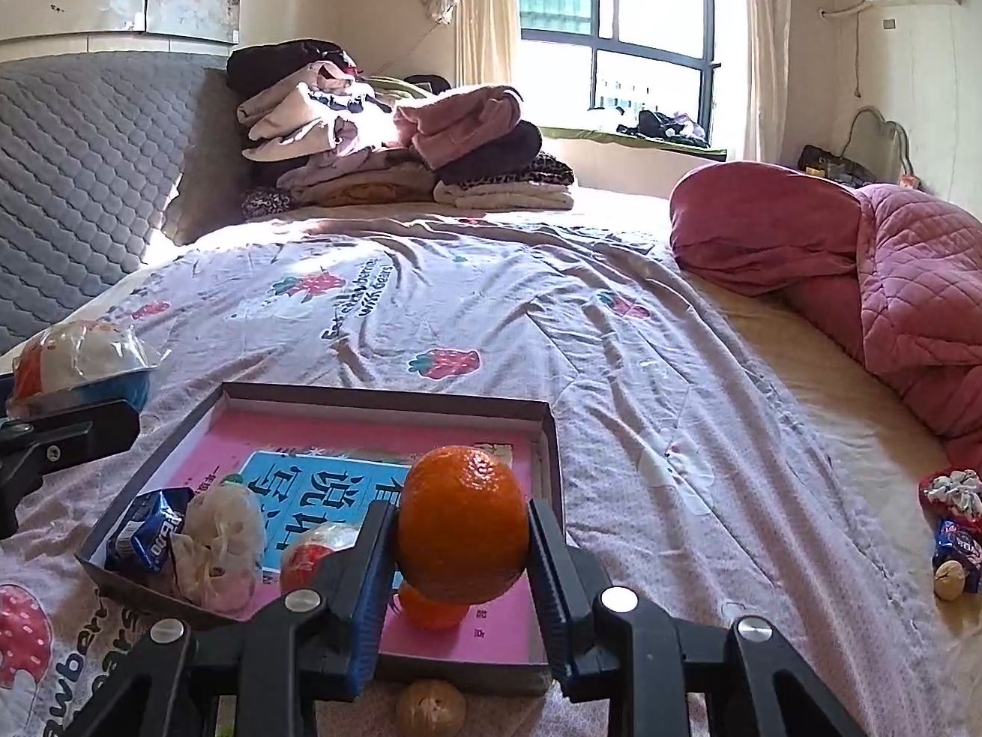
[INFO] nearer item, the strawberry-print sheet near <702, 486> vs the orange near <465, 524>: The orange.
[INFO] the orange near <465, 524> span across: 0.031 metres.
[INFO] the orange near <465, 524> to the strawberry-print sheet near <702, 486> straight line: 0.287 metres.
